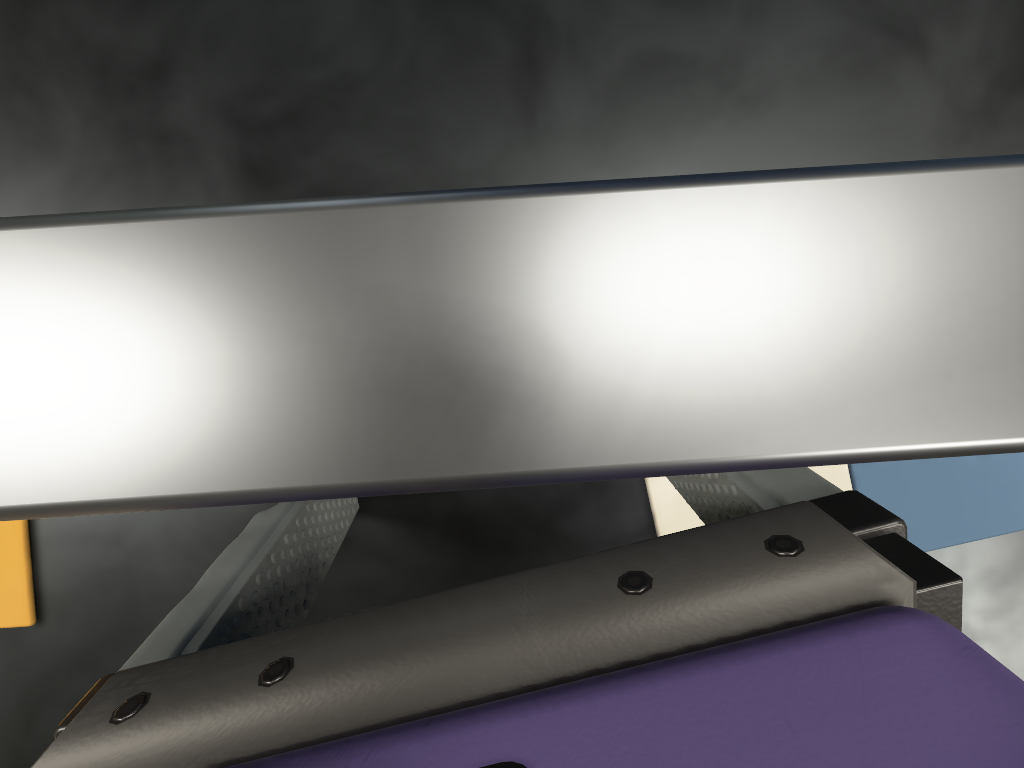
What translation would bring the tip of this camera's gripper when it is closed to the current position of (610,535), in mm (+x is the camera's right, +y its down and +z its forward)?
(48, 37, 6)

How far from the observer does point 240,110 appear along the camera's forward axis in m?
0.186

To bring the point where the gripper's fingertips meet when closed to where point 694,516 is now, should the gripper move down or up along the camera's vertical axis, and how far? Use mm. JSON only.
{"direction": "down", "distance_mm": 29}

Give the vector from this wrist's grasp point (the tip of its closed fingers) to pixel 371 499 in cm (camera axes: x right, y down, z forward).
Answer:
(-4.7, 2.2, 0.5)

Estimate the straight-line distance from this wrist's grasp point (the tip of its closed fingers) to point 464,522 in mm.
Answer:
34

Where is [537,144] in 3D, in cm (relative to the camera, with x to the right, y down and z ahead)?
(1.0, -9.5, 18.7)

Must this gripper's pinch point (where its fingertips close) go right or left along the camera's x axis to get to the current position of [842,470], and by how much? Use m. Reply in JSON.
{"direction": "right", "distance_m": 0.140}

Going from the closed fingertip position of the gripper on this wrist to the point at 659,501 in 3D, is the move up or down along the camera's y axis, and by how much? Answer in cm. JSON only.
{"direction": "down", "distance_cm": 2.3}

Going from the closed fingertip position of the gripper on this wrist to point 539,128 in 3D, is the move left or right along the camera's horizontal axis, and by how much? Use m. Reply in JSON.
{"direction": "right", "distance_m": 0.020}

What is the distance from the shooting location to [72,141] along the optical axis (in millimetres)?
185

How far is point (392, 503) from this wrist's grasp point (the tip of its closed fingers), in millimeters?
46

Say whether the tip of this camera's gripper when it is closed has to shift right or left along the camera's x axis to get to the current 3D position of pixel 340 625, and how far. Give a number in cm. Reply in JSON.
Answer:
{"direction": "left", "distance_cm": 1.7}

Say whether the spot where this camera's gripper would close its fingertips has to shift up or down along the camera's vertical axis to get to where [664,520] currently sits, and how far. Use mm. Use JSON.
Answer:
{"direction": "down", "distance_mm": 30}

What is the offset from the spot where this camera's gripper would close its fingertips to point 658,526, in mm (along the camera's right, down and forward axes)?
(67, 33, 4)

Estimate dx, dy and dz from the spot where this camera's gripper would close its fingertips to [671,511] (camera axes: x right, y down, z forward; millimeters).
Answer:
(72, 27, 3)

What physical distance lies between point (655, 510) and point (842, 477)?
75 mm

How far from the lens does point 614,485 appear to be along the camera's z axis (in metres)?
0.190

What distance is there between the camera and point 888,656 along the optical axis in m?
0.046
